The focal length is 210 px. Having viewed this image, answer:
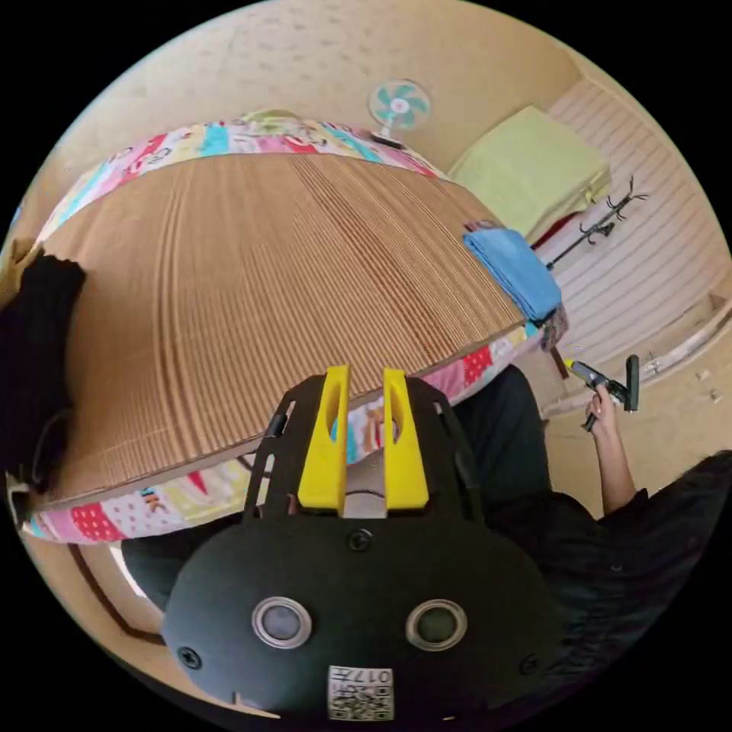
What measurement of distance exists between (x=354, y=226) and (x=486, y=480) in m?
0.681

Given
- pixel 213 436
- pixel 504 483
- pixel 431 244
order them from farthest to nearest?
1. pixel 431 244
2. pixel 504 483
3. pixel 213 436

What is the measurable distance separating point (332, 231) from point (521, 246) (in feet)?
2.549

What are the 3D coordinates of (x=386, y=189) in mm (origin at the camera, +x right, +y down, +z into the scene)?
(65, -666, 612)

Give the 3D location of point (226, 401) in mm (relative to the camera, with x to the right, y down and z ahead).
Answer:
(-177, 34, 234)

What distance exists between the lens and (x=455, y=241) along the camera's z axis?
62.1 centimetres

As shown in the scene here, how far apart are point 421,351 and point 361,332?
4.39 inches

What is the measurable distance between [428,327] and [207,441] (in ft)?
1.302

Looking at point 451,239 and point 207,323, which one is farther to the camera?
point 451,239

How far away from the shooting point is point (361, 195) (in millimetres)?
533

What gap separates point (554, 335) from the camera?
2.446 feet

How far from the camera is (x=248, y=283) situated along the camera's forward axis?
29.1cm

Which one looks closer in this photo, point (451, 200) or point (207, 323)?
point (207, 323)

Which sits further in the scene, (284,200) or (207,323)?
(284,200)

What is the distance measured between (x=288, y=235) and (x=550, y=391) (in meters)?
3.051

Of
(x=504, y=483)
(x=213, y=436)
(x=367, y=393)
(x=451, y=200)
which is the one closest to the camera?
(x=213, y=436)

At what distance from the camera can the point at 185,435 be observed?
0.198 m

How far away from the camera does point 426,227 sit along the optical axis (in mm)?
581

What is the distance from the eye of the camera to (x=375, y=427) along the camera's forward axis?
0.301 meters

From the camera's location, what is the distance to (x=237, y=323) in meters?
0.264

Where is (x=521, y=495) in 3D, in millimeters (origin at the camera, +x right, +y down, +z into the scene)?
(343, 274, 369)

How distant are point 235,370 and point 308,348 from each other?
10.3cm

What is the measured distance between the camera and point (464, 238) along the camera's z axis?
25.93 inches
